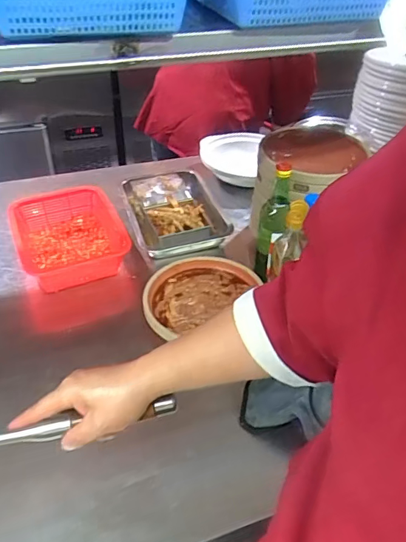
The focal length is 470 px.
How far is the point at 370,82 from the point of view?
137.8cm

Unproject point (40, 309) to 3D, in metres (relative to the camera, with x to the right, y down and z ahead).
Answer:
(-0.316, 0.074, 0.925)

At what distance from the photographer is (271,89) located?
1672 mm

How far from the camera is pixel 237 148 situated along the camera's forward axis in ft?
4.553

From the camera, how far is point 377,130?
4.689ft

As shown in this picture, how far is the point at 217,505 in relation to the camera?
2.097 feet

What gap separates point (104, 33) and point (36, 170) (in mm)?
2246

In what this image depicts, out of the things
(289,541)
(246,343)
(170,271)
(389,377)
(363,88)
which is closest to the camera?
(389,377)

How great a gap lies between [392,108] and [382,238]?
130.2cm

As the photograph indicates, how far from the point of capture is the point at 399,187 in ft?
0.852

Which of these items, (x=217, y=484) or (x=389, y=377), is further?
(x=217, y=484)

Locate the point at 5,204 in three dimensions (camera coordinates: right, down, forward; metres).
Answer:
(-0.511, -0.172, 1.208)

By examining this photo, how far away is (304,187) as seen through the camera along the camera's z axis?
35.66 inches

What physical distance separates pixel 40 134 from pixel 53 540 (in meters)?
2.087

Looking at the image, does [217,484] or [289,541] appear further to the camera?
[217,484]

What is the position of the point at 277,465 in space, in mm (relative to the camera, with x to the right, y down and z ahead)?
(103, 269, 674)

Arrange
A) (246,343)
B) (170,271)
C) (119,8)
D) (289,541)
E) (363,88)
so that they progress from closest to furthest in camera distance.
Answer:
(289,541)
(119,8)
(246,343)
(170,271)
(363,88)

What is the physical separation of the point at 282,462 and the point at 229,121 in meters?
1.268

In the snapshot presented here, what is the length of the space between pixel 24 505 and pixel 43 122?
6.603 feet

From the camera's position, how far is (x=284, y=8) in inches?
18.64

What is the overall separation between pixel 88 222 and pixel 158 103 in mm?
692

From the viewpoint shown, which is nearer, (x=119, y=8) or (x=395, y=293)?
(x=395, y=293)

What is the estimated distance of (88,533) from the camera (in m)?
0.615
